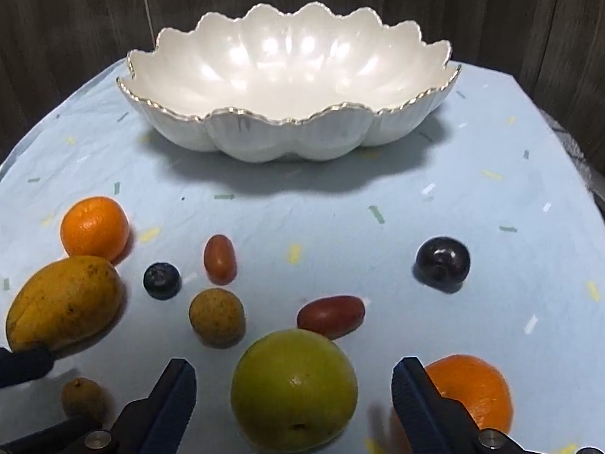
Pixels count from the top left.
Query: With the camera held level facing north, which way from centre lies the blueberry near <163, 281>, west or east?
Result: west
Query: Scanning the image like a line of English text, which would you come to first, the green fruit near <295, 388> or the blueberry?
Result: the blueberry
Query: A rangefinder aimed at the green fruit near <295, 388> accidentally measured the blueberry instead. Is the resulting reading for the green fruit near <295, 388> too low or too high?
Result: too high
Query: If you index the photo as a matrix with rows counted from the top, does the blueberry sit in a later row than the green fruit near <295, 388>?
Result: no
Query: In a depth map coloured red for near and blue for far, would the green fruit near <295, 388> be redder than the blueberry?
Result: yes
